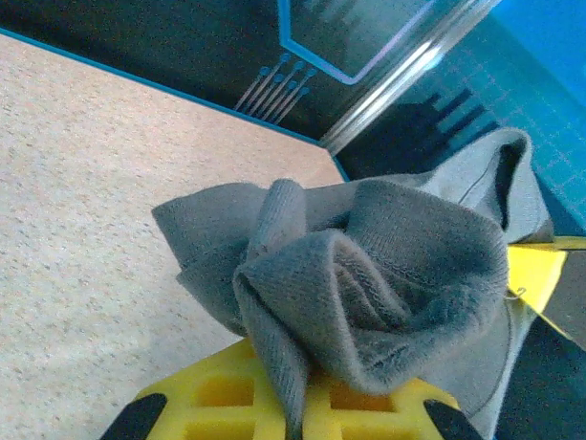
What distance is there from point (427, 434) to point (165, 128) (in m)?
0.529

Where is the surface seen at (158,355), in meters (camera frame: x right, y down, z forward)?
(-0.118, 0.119, 0.324)

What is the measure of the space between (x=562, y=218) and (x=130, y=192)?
646mm

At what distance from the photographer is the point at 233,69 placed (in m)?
0.628

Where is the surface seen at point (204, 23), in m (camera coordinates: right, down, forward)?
(-0.130, -0.287, 0.539)

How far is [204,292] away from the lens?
8.4 centimetres

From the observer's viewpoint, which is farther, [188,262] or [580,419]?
[580,419]

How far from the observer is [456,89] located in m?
0.730

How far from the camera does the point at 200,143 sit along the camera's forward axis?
1.806 ft

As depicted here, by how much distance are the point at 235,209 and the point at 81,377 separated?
263 millimetres

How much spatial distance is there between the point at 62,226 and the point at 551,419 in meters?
0.738

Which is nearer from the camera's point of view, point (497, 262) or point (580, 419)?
point (497, 262)

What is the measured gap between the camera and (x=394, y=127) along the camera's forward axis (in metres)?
0.815

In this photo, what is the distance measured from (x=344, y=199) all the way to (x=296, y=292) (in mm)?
35

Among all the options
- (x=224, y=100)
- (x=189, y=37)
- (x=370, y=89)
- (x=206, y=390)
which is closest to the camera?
(x=206, y=390)

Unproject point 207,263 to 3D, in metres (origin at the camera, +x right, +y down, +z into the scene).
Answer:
(-0.019, 0.010, 0.083)

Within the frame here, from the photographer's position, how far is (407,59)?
76.9 centimetres

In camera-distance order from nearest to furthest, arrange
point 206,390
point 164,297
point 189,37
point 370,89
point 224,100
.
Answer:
point 206,390, point 164,297, point 189,37, point 224,100, point 370,89

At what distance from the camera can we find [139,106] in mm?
505

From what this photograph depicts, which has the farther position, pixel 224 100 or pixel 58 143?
pixel 224 100

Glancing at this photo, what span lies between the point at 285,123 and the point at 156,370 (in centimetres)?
59.8

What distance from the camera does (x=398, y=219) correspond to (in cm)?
8.2

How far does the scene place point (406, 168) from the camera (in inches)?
31.01
